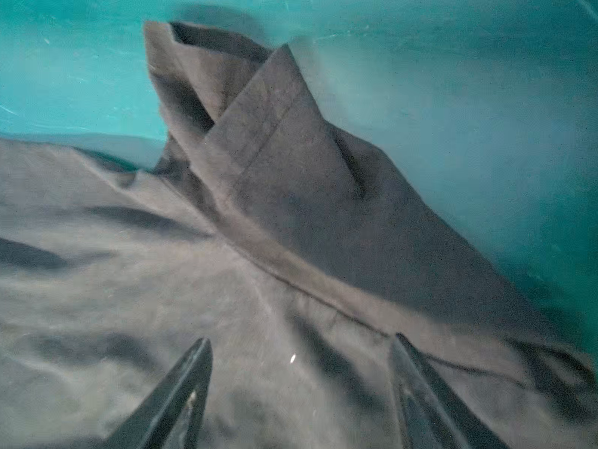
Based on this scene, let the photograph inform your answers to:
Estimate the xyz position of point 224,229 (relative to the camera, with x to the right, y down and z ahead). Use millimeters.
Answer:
(-43, 2, 141)

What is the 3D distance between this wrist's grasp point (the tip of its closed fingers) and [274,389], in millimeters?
69

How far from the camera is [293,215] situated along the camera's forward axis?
0.133 meters

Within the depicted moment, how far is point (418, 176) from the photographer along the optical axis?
13.3 cm

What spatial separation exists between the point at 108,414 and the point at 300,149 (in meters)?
0.205

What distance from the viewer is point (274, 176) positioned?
130mm

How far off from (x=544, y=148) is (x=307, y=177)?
112 millimetres

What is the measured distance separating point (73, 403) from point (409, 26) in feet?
0.999

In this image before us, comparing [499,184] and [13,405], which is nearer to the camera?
[499,184]

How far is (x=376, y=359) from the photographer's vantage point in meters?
0.138

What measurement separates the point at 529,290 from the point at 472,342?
36mm

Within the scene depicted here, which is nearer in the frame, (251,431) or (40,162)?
(251,431)

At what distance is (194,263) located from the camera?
153 mm

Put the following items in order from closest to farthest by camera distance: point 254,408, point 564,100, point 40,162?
point 564,100 → point 254,408 → point 40,162

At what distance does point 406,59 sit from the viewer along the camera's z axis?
131 mm

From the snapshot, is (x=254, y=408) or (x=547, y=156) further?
(x=254, y=408)

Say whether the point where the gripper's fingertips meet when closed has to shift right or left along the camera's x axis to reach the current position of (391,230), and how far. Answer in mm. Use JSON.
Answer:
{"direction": "right", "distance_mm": 54}

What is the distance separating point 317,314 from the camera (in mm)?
142

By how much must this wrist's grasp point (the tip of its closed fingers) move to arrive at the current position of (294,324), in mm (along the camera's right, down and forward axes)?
(3, 5, 46)

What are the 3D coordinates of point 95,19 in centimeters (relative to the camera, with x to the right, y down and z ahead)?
(-14.2, -13.4, 16.4)

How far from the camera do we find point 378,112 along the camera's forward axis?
134 millimetres

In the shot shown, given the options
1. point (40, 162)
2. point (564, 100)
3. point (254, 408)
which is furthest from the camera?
point (40, 162)

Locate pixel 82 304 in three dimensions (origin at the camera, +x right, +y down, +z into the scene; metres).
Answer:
(-0.151, 0.052, 0.169)

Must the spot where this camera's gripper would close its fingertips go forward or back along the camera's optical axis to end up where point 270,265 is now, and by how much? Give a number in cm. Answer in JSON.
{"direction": "forward", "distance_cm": 4.6}

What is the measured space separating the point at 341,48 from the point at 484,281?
0.135m

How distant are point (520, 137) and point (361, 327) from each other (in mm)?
117

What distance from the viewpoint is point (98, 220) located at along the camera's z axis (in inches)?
6.51
